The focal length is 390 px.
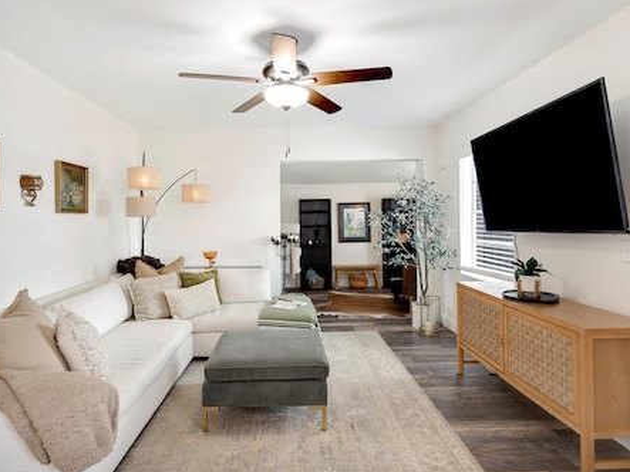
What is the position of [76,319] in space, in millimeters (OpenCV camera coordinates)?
(-1435, 497, 2244)

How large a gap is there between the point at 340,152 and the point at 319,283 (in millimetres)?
4116

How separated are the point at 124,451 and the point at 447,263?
4.01 metres

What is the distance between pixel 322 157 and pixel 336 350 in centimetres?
245

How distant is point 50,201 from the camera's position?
3.16 meters

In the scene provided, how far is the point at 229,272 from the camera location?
14.7 feet

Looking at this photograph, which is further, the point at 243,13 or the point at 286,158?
the point at 286,158

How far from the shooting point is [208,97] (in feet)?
12.2

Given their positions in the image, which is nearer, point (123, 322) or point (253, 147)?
point (123, 322)

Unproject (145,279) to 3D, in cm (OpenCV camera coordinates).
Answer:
(-171, 43, 381)

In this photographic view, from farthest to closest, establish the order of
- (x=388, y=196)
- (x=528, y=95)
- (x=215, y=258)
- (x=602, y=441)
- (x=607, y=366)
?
(x=388, y=196) → (x=215, y=258) → (x=528, y=95) → (x=602, y=441) → (x=607, y=366)

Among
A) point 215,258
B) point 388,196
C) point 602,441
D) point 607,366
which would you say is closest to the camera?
point 607,366

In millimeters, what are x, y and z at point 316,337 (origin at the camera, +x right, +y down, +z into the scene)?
(2, 795, 3067)

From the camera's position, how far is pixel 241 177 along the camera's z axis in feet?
16.6

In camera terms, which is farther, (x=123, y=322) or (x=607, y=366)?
(x=123, y=322)

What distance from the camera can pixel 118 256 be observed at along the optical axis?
4.51 m

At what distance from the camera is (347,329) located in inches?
195

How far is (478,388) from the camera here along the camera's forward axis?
324cm

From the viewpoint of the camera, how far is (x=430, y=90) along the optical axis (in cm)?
372

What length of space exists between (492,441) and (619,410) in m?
0.70

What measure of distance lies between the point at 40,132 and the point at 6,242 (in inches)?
38.9

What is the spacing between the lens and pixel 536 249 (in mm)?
3272

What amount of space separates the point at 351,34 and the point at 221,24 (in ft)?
2.75
